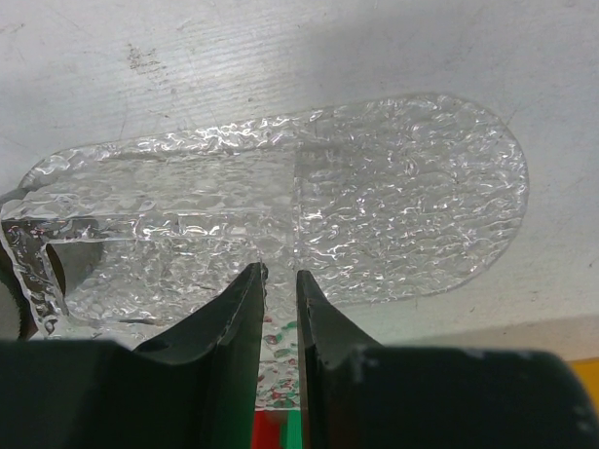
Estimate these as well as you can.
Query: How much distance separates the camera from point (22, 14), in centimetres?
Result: 18.2 centimetres.
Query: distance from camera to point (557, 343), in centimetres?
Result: 24.5 centimetres.
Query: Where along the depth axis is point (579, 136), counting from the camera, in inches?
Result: 7.8 inches.
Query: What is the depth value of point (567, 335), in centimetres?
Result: 24.3 centimetres.
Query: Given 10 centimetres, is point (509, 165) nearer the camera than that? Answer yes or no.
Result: No.
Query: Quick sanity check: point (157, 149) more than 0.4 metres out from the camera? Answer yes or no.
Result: No.
